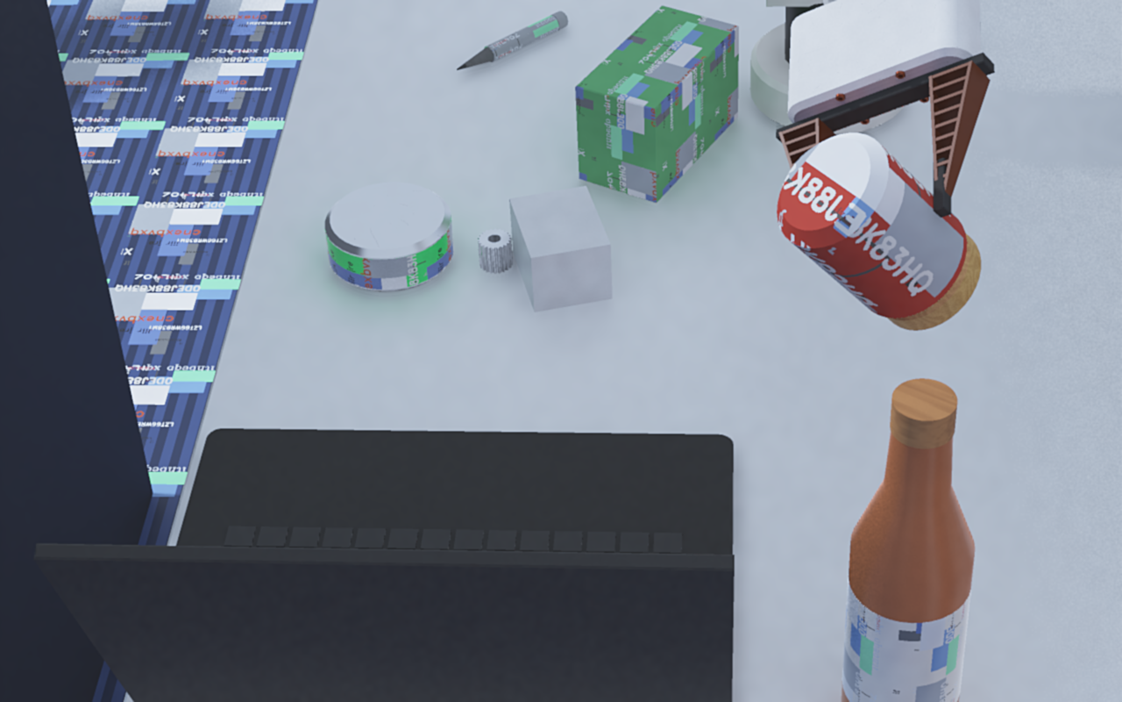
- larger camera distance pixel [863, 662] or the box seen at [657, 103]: The box seen at [657, 103]
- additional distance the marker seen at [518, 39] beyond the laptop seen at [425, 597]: 66cm
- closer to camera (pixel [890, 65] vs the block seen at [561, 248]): Pixel [890, 65]
